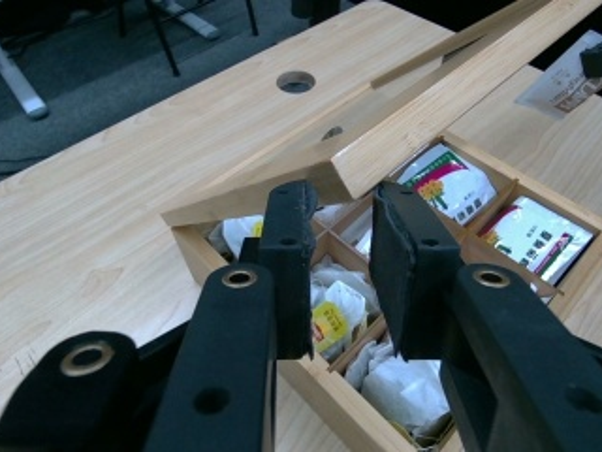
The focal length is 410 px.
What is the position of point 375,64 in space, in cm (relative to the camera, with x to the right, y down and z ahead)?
(9.9, -21.5, 54.2)

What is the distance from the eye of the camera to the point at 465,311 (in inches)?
2.81

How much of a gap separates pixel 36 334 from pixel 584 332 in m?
0.431

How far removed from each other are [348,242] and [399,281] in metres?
0.220

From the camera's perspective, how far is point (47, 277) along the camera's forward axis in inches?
13.92

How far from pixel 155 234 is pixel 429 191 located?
246 mm

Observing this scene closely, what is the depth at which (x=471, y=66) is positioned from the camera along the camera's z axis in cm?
15.5

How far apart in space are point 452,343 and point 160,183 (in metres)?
0.385

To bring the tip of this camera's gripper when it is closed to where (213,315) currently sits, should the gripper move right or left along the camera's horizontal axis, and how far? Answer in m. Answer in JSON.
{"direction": "left", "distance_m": 0.027}

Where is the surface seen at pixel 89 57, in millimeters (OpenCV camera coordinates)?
(-904, -720, 1761)

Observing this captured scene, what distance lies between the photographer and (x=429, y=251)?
7.8 centimetres

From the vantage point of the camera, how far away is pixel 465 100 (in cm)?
15.2

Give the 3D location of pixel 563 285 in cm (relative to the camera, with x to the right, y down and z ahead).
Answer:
(16.9, 3.8, 25.6)

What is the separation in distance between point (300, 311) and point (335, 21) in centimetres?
62.6

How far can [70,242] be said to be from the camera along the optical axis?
14.84 inches

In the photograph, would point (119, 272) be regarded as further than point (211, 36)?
No

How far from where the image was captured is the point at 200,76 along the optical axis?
1680 mm

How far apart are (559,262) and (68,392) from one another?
317mm

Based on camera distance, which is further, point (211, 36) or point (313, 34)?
point (211, 36)

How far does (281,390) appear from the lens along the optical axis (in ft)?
0.961

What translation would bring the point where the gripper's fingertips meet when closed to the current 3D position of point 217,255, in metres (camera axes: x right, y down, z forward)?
(-0.069, 0.018, 0.165)

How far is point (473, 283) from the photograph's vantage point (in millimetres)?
74

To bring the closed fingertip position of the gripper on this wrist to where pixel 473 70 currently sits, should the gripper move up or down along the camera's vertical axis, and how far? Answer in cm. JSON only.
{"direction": "up", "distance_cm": 6.2}

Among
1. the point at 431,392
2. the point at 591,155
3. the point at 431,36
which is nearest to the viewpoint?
the point at 431,392

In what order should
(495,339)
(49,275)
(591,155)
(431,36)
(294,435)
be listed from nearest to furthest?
1. (495,339)
2. (294,435)
3. (49,275)
4. (591,155)
5. (431,36)

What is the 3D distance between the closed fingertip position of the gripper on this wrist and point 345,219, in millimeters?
190
